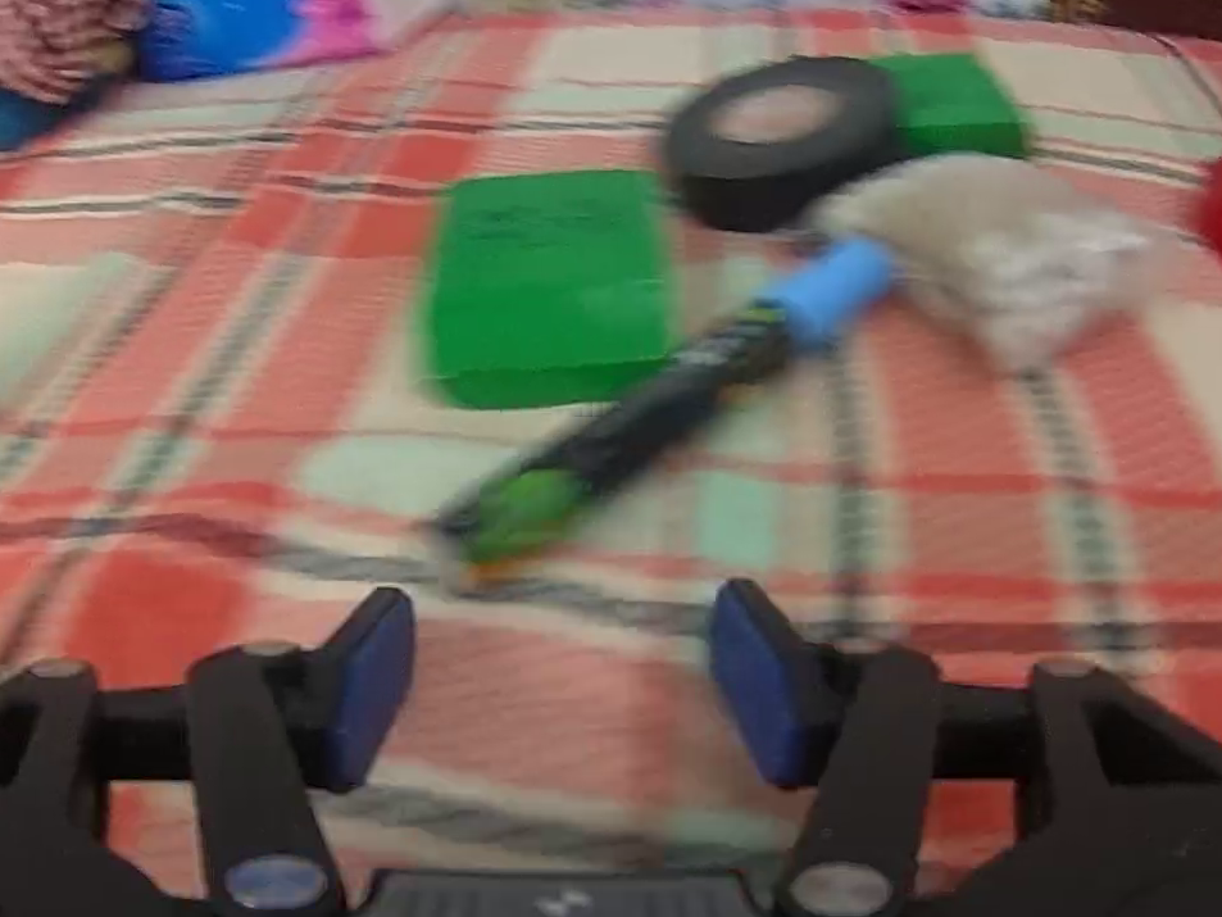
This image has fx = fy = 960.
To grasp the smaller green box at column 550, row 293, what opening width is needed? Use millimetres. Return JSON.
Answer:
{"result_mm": 56}
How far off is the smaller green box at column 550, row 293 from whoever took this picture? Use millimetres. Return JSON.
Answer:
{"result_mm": 211}
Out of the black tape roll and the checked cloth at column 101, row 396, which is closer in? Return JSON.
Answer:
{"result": "checked cloth"}
